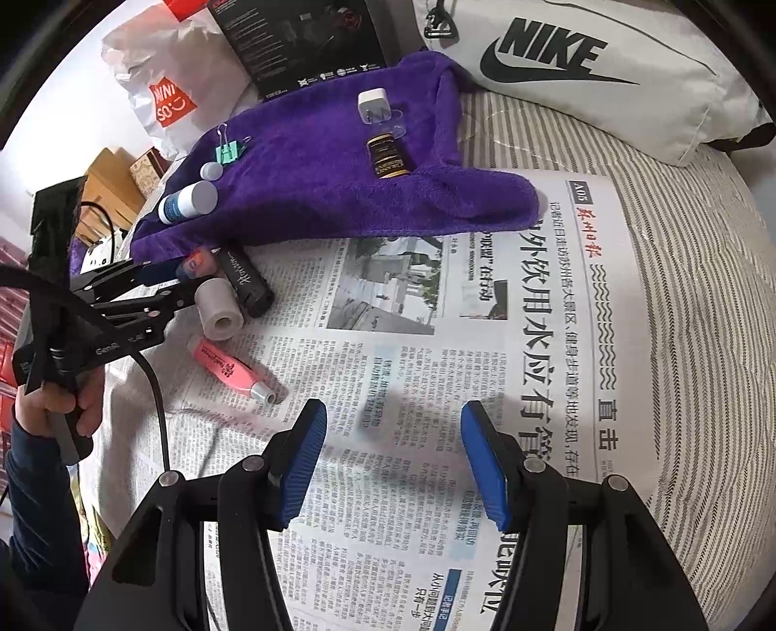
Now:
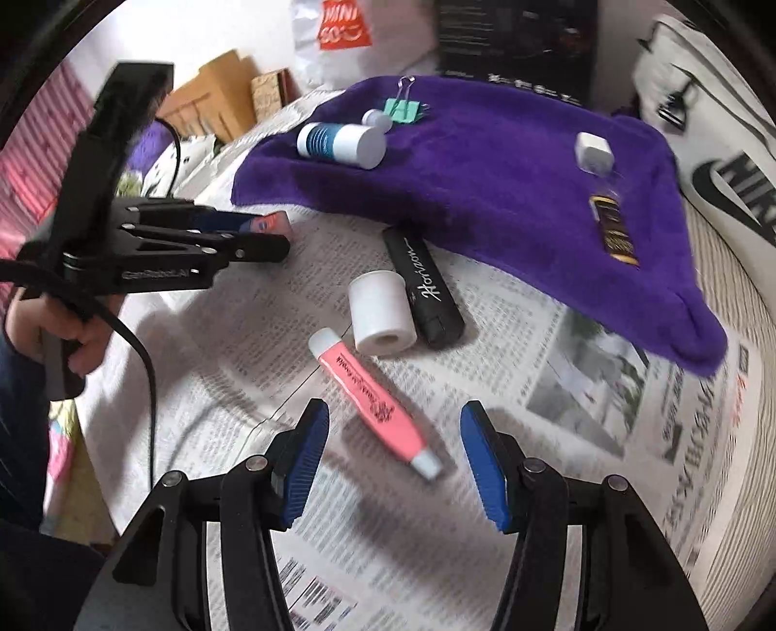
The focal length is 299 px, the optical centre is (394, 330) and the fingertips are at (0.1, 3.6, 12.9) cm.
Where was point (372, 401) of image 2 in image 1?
[222, 367]
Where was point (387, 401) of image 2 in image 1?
[230, 362]
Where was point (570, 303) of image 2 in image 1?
[351, 234]
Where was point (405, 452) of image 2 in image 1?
[245, 390]
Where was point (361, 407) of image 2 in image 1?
[218, 373]
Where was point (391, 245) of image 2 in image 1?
[222, 261]
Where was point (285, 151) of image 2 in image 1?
[154, 226]
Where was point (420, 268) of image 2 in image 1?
[238, 267]
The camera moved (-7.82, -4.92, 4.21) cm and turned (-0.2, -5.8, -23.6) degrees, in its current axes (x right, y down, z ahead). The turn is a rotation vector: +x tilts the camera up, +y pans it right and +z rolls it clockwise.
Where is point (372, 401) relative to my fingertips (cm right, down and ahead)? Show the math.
Match in image 1: (222, 367)
Lens distortion: too large to triangulate
Depth by eye: about 12.5 cm
Right of the camera = (x - centre x) * depth / focal length = (372 - 394) * 12.5 / 299 = -0.9 cm
Down from the camera = (y - centre y) * depth / focal length = (401 - 330) * 12.5 / 299 = 3.0 cm
Offset = (right, down, depth) - fingertips = (-0.9, 3.0, 12.5) - (0.1, 3.6, 12.9) = (-1.0, -0.6, -0.4) cm
Between the fingers? yes
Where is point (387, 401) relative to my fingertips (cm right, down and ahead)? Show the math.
Match in image 1: (230, 362)
Lens distortion: too large to triangulate
Depth by eye: about 12.5 cm
Right of the camera = (x - centre x) * depth / focal length = (387 - 394) * 12.5 / 299 = -0.3 cm
Down from the camera = (y - centre y) * depth / focal length = (401 - 330) * 12.5 / 299 = 3.0 cm
Offset = (right, down, depth) - fingertips = (-0.3, 3.0, 12.5) - (0.1, 3.6, 12.9) = (-0.4, -0.6, -0.4) cm
Between the fingers? yes
